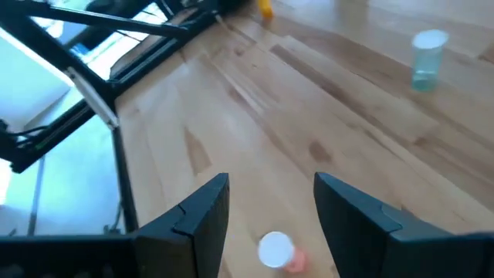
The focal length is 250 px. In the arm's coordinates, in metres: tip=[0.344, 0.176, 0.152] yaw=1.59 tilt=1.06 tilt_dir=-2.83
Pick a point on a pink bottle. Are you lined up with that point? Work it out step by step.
Pink bottle: pixel (277, 251)
Spot straight below the gripper: (343, 254)
Offset right in the picture ≈ -0.041 m
Offset up in the picture ≈ -0.005 m
Picture right, in the arm's axes = (cos(yaw), sin(yaw)) = (cos(1.59), sin(1.59)) = (-0.019, 1.000)
Picture up, in the arm's axes = (-sin(yaw), cos(yaw)) = (-1.000, -0.019)
Move = offset right × picture right + offset up × picture up = -0.041 × (-0.019, 1.000) + (-0.005) × (-1.000, -0.019) = (0.006, -0.041) m
Target = tip + move = (0.344, 0.176) + (0.006, -0.041) = (0.350, 0.135) m
Distance to move = √(0.006² + (-0.041)²) = 0.041 m
Lined up (within 0.02 m)? 0.041 ≥ 0.02, so no
